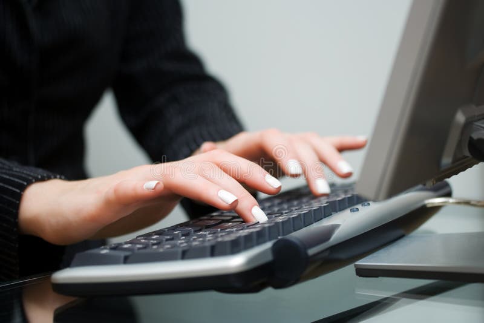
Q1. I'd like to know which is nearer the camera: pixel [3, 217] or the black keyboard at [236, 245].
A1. black keyboard at [236, 245]

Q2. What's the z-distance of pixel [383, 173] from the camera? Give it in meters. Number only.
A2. 0.55

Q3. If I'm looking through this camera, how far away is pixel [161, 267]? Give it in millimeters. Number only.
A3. 557

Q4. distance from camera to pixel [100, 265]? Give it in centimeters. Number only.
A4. 58

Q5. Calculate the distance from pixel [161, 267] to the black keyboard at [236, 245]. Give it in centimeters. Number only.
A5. 6

